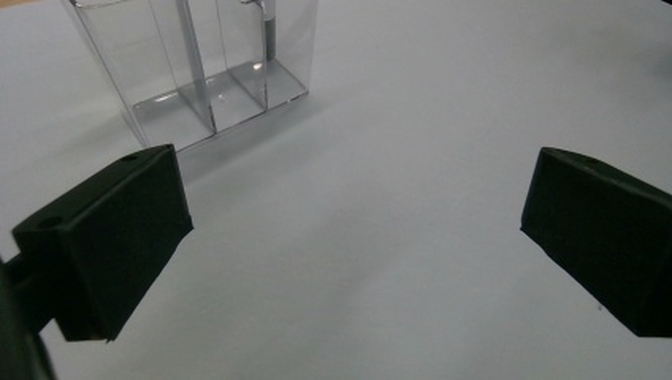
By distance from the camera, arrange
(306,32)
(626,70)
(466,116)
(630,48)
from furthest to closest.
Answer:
1. (630,48)
2. (626,70)
3. (466,116)
4. (306,32)

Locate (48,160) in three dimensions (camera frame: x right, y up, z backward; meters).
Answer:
(-0.178, 0.018, -0.212)

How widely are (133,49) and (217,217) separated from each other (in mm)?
97

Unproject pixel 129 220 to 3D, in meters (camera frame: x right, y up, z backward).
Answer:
(-0.042, -0.006, -0.069)

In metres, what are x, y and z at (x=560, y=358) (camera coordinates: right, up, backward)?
(0.119, -0.090, -0.180)

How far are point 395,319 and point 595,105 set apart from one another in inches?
11.04

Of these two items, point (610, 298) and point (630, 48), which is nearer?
point (610, 298)

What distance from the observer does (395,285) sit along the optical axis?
0.634 ft

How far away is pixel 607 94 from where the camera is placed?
0.321 meters

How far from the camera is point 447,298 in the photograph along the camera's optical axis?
0.192 metres

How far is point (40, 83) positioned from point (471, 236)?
12.60 inches

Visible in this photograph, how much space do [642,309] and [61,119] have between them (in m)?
0.304

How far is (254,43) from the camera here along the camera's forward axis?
0.203 metres

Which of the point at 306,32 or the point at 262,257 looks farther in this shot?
the point at 306,32

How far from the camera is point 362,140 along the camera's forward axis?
9.95 inches

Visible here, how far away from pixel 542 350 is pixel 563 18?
1.274ft

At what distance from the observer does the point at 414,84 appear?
29.5 centimetres

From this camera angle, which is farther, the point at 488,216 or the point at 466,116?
the point at 466,116

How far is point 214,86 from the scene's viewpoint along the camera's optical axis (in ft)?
0.806

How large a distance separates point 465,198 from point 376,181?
0.202 feet

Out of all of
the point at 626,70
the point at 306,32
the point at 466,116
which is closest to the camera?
the point at 306,32

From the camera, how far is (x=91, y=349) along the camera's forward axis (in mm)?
158

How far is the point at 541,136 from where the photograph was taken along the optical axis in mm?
275
